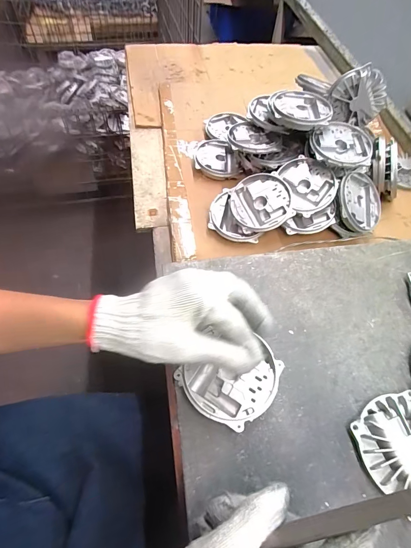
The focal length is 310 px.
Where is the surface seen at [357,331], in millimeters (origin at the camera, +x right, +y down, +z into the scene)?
(203, 77, 415)

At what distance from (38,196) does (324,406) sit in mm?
1498

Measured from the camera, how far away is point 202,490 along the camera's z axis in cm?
31.0

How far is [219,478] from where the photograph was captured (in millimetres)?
316

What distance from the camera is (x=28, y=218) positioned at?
4.790 feet

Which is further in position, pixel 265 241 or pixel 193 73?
pixel 193 73

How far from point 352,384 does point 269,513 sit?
19.4cm

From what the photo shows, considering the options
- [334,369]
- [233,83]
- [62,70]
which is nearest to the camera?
[334,369]

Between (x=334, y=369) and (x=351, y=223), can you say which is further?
(x=351, y=223)

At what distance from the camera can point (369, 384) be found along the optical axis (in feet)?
1.238

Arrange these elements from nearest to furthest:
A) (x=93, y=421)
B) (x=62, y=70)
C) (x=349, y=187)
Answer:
(x=93, y=421), (x=349, y=187), (x=62, y=70)

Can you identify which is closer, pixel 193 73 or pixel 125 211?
pixel 193 73

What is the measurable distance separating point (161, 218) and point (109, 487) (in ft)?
1.409

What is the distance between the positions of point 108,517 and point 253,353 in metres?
0.292

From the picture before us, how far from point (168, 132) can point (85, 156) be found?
79.7 centimetres

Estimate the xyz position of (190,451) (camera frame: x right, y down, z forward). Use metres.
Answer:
(-0.016, 0.188, 0.328)

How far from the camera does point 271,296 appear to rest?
43.4 centimetres

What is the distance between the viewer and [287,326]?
1.351 ft

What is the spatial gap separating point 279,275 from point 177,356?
0.768 feet

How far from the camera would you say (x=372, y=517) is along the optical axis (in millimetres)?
233

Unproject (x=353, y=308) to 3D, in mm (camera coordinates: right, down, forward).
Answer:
(207, 48, 434)

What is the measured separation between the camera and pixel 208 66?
921mm

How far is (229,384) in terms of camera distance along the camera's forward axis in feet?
1.149
